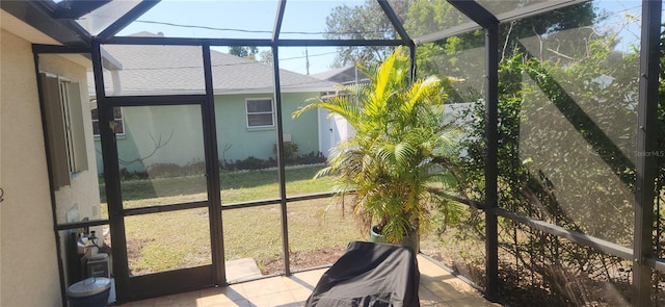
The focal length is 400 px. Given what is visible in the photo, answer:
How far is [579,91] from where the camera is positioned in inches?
111

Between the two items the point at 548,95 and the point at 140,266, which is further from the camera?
the point at 140,266

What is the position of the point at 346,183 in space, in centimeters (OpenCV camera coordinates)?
(14, 30, 404)

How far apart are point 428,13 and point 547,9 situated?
1.46 metres

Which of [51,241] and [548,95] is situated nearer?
[548,95]

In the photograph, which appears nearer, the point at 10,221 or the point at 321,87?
the point at 10,221

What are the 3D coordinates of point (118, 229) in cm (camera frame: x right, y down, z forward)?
(-205, 73, 386)

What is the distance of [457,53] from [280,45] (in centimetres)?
181

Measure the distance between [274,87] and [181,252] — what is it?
2002 millimetres

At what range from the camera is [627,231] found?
8.48 ft

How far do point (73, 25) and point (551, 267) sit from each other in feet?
13.7

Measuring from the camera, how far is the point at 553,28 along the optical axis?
2.96 metres

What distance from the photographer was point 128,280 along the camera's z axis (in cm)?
394

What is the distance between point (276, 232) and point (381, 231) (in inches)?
93.3

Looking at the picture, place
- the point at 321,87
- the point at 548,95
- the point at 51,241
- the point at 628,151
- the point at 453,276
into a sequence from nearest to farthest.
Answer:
the point at 628,151, the point at 548,95, the point at 51,241, the point at 453,276, the point at 321,87

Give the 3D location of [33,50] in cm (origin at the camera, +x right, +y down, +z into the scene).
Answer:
(-255, -88, 344)

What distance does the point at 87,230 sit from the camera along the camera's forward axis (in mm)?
4008

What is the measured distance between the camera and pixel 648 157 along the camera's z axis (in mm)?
2314

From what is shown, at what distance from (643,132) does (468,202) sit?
1.83 m

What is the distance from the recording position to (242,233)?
5.88 meters

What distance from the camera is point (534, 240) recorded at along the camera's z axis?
11.0ft

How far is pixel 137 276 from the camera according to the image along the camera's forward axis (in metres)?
3.98

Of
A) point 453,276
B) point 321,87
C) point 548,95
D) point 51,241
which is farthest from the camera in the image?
point 321,87
